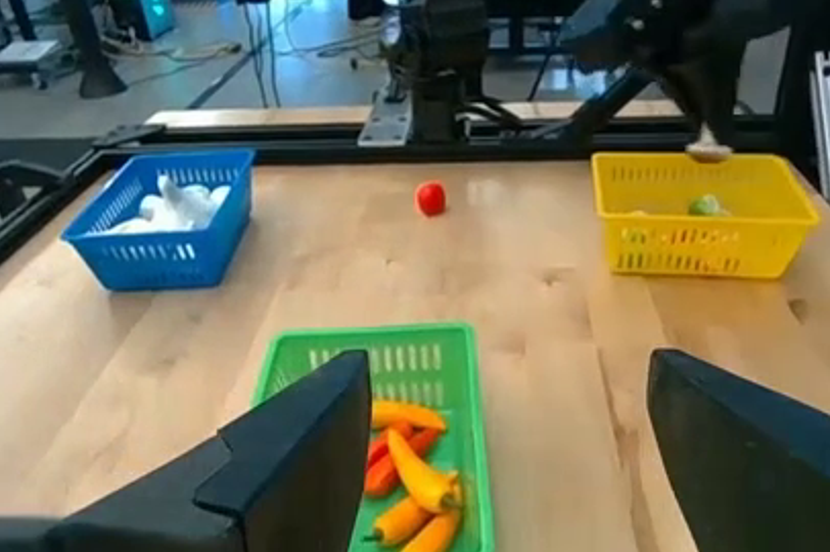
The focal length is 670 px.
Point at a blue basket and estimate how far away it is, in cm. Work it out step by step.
Pixel: (156, 260)
Endpoints: (70, 225), (247, 216)
Size in the image = √((247 - 70)² + (225 - 216)²) = 177 px
True size ≈ 13.4 cm
Distance from the camera = focal length × true size / size in the image = 670 × 13.4 / 177 = 50.7 cm
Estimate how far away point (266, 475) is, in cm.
6.7
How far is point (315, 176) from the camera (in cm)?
67.8
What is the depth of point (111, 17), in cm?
435.2
